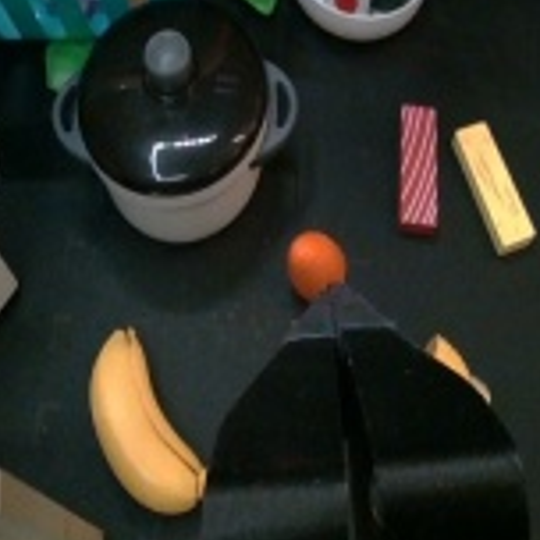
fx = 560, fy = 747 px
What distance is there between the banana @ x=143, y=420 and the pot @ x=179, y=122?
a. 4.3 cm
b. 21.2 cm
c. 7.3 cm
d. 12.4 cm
d

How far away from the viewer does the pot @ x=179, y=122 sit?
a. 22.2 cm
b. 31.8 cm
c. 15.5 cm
b

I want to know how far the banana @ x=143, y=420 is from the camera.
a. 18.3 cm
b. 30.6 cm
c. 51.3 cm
b

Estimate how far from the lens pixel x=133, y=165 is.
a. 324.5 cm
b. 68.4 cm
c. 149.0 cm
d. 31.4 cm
d

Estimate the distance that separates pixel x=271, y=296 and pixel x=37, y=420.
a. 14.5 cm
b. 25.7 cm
a

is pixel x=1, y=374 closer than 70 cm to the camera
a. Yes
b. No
a

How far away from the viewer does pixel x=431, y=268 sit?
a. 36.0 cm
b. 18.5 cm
a

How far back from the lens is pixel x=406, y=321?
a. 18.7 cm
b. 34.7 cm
b

